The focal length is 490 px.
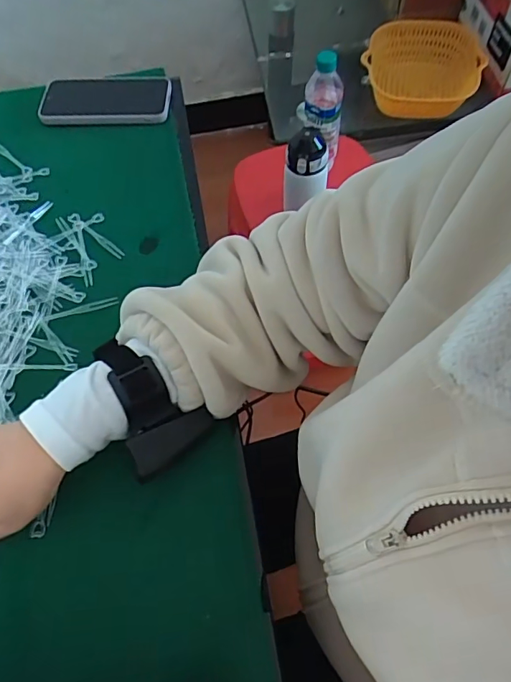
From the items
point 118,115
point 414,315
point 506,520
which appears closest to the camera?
point 506,520

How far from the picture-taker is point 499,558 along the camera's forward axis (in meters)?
0.237

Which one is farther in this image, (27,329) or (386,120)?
(386,120)

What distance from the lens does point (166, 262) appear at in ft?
1.636

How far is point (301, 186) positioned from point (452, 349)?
67.5 centimetres

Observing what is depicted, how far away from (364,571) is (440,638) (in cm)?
5.2

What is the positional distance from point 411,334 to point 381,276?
46mm

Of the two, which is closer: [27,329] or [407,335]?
[407,335]

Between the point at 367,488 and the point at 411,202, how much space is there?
174 mm

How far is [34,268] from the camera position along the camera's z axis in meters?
0.490

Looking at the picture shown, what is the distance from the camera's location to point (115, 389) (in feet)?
1.176

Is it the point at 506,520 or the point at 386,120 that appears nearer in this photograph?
the point at 506,520

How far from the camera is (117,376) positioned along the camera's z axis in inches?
14.29

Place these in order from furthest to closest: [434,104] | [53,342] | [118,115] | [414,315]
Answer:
[434,104] → [118,115] → [53,342] → [414,315]

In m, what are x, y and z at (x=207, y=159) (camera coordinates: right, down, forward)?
(-0.149, -0.561, 1.519)

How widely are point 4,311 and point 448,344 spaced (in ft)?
1.378

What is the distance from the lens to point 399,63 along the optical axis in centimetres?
103.5

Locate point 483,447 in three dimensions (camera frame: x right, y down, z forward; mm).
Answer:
(112, 53, 243)

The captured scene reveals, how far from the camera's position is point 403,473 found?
0.886 feet

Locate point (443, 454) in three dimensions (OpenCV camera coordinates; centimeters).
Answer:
(9.7, 5.9, 25.5)

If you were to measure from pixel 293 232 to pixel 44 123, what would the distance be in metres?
0.392

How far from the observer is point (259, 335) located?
38.9cm

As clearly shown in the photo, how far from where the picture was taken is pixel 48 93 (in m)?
0.606
